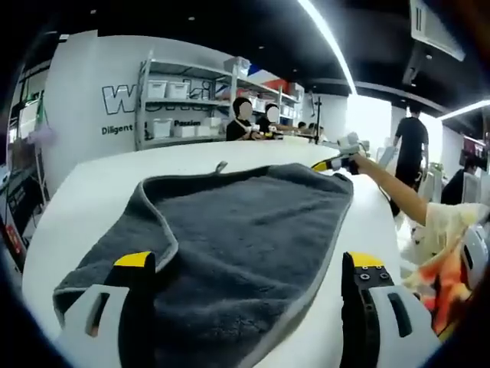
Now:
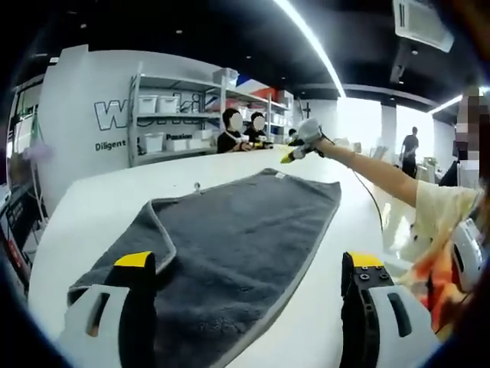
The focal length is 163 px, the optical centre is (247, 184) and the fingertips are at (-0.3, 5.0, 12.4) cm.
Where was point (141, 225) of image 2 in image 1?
[136, 213]
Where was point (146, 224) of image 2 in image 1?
[142, 213]
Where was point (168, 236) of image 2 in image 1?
[168, 227]
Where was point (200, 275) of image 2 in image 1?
[208, 273]
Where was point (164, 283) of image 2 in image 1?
[167, 282]
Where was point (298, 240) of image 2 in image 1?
[315, 235]
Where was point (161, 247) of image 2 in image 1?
[161, 240]
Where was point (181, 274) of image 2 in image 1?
[185, 271]
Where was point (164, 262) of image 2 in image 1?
[165, 258]
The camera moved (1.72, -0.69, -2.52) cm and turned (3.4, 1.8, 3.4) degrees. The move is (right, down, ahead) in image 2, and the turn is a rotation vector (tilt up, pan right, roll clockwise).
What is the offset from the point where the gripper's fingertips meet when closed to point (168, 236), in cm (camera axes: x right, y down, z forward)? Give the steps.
Same point in image 1: (168, 227)
Lens distortion: too large to triangulate
Depth by eye ≈ 22.6 cm
Right of the camera ≈ -12.6 cm
Down from the camera ≈ 8.2 cm
Offset = (right, down, depth) - fingertips = (-12.6, 8.2, 22.6) - (-0.3, 5.0, 12.4) = (-12.3, 3.2, 10.2) cm
Is that point where the fingertips would close? no
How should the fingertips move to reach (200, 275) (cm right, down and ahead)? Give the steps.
Same point in image 1: (208, 273)
Lens distortion: too large to triangulate
Depth by eye ≈ 16.7 cm
Right of the camera ≈ -5.6 cm
Down from the camera ≈ 10.9 cm
Offset = (right, down, depth) - fingertips = (-5.6, 10.9, 16.7) - (-0.3, 5.0, 12.4) = (-5.3, 5.9, 4.3) cm
Is that point where the fingertips would close? no
